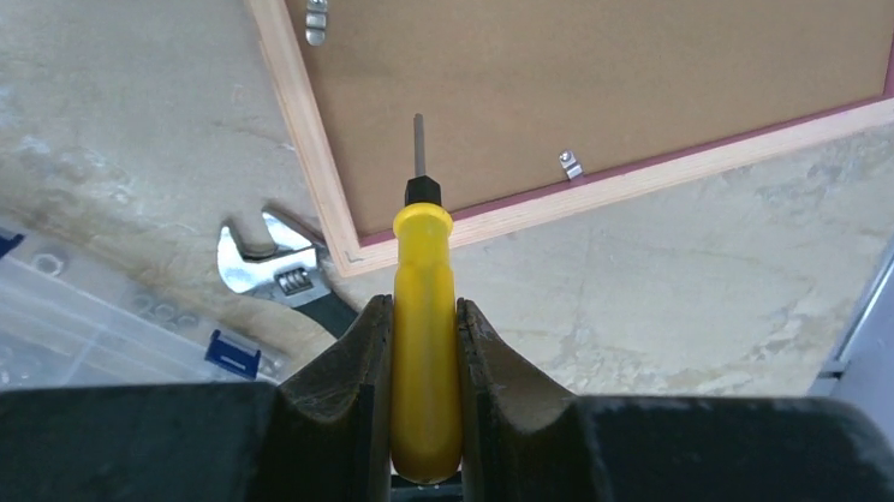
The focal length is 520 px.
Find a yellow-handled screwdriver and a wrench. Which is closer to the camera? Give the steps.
Yellow-handled screwdriver: pixel (427, 436), depth ≈ 10.5 cm
Wrench: pixel (278, 274), depth ≈ 27.2 cm
Comparison: 10.5 < 27.2
Closer to the camera: yellow-handled screwdriver
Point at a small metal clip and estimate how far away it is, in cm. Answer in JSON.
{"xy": [317, 4], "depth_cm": 22.3}
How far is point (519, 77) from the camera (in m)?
0.251
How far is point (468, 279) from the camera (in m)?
0.305
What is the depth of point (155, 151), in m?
0.243
